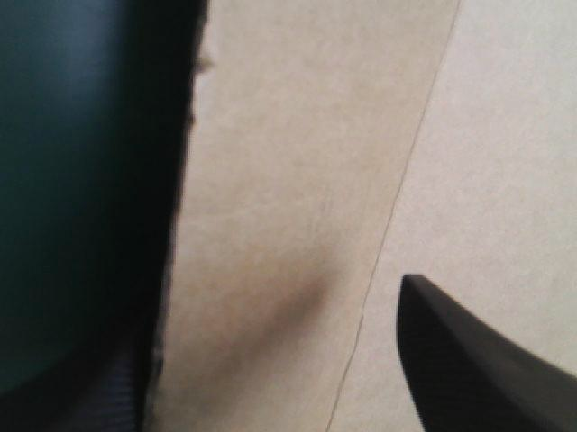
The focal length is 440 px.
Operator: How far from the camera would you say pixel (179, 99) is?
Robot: 116 millimetres
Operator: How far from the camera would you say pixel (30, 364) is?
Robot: 122 millimetres
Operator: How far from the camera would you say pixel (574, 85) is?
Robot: 195 millimetres
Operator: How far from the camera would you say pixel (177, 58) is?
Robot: 112 millimetres
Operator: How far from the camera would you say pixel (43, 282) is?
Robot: 116 millimetres
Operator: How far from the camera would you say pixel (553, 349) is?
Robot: 285 millimetres
